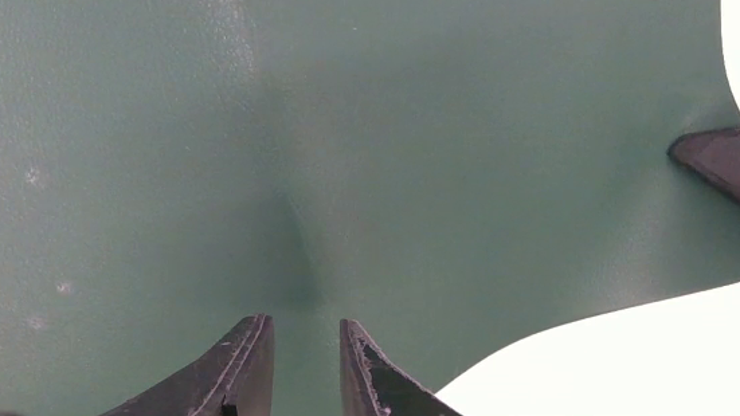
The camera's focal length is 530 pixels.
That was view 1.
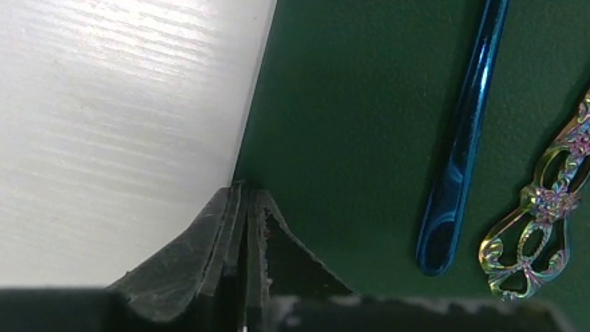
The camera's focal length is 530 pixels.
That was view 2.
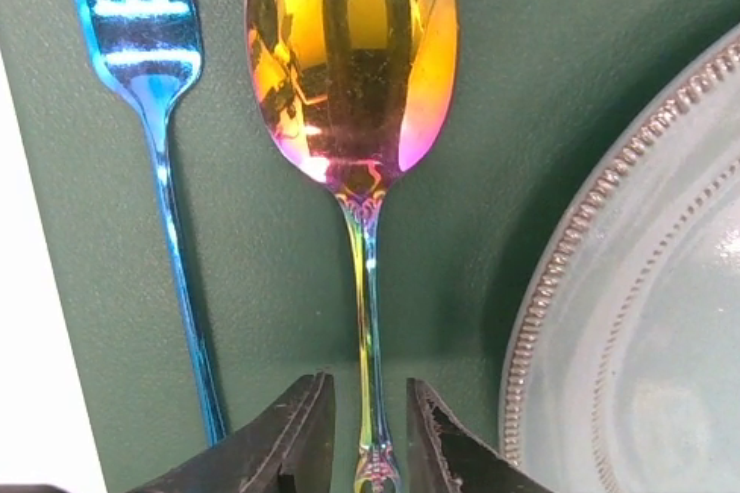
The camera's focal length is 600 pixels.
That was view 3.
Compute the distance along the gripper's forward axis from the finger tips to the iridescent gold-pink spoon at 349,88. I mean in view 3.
Approx. 2.7 cm.
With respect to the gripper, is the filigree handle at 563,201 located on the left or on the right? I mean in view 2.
Going by the photo, right.
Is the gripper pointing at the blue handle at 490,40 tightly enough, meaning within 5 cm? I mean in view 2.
no
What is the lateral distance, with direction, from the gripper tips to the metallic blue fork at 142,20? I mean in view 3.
Probably 4.7 cm to the left.
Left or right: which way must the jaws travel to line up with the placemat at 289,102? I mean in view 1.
left
